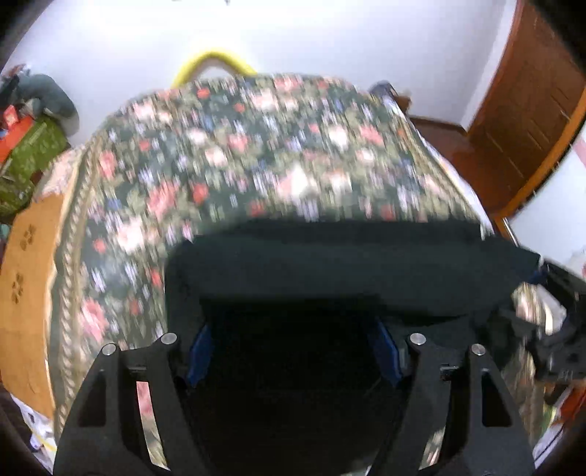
> How far does the surface at <162, 350> lie from the point of view of this shot?
About 6.6 centimetres
> How far does the floral bedspread seen at <257, 154> lie from the point of view of this shot?
About 33.6 centimetres
> How far does the surface at <319, 51> lie from the point of view of this shot?
About 90.1 centimetres
